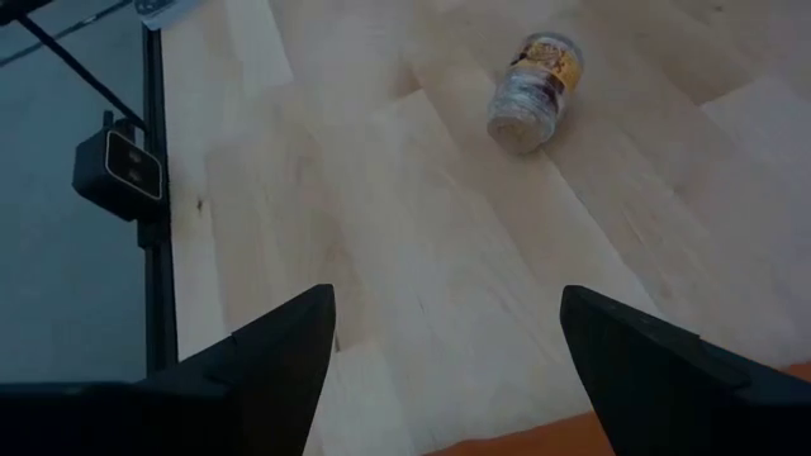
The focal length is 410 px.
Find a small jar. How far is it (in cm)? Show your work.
Position in the image: (534, 93)
Edge pixels: (506, 148), (562, 36)
Apparent span = sqrt((562 - 506)^2 + (148 - 36)^2) = 125 px
True span ≈ 6.9 cm
Depth = focal length * true span / apparent span = 410 * 6.9 / 125 = 22.6 cm
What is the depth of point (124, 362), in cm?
105.6
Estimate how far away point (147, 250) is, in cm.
28.9
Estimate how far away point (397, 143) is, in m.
0.28
